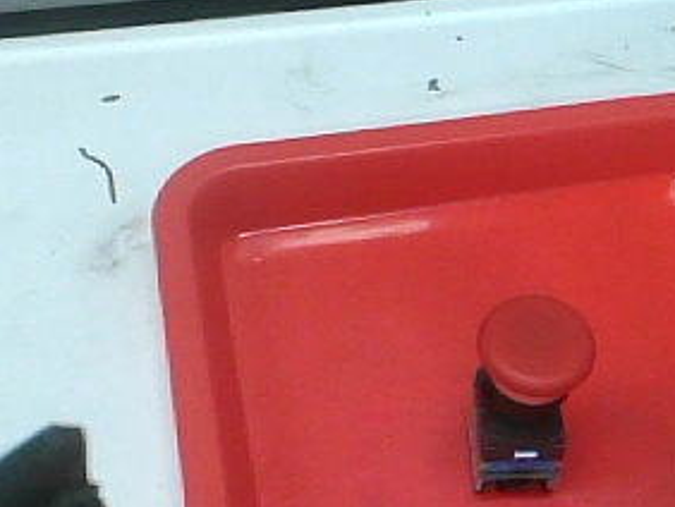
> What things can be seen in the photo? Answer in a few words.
Red tray, red push button with a black base, white surface with debris, part of a dark gripper
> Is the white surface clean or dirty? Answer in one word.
Dirty
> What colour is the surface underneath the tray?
The surface underneath the tray is white.
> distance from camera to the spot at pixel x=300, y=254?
approx. 48.6 centimetres
